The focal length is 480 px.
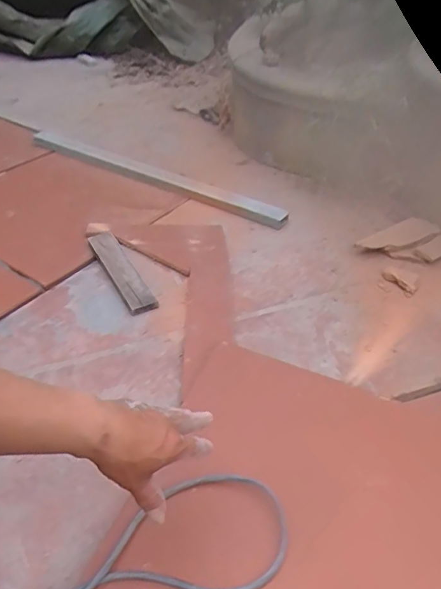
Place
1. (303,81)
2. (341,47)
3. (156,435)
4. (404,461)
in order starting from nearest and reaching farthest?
(156,435)
(404,461)
(303,81)
(341,47)

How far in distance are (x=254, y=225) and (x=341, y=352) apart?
0.44m

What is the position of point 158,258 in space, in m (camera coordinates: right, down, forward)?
(-0.130, -0.075, 1.002)

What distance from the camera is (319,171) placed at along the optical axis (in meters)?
1.24

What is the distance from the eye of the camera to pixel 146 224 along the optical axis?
3.710ft

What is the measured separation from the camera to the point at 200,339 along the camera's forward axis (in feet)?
2.73

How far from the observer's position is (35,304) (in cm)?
90.2

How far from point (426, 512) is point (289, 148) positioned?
3.302ft

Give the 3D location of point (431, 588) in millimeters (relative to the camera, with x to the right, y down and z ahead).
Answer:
(238, 331, 530)

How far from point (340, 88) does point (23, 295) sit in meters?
0.90

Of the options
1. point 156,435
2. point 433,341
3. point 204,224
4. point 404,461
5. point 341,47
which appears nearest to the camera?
point 156,435

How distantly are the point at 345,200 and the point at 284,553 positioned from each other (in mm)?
896

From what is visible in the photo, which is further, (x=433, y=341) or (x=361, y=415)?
(x=433, y=341)

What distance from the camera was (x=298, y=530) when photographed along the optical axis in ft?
1.86

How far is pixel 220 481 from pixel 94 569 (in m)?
0.17

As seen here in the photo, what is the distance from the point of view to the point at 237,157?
1509mm

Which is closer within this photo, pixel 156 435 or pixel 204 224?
pixel 156 435

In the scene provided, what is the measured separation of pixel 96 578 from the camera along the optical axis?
51.4 centimetres

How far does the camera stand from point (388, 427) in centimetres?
69.9

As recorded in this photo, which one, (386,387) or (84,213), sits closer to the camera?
(386,387)

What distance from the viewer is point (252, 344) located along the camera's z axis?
0.83m

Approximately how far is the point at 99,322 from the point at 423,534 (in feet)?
1.97

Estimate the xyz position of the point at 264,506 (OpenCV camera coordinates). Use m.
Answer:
(0.053, 0.258, 0.572)
